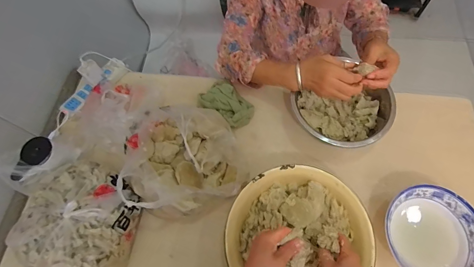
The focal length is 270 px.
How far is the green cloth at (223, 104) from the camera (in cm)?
71.8
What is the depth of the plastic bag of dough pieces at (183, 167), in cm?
58.1
